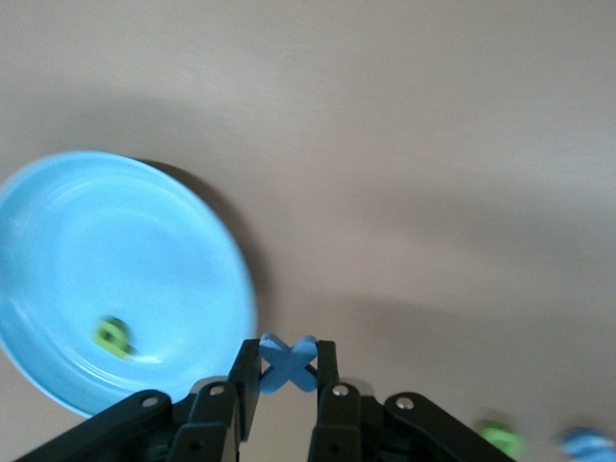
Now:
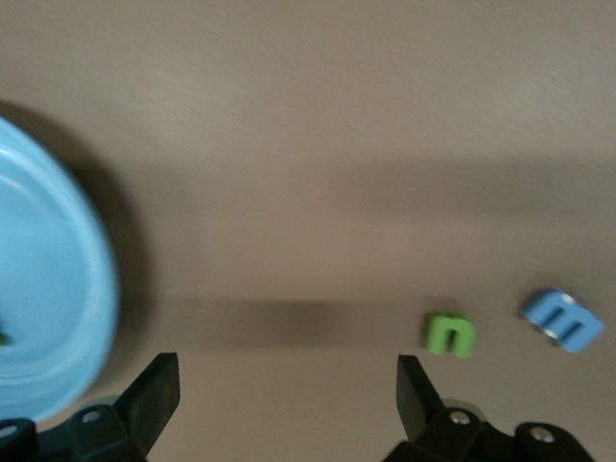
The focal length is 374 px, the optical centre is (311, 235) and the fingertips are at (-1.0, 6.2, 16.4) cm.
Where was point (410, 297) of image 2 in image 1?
[468, 405]
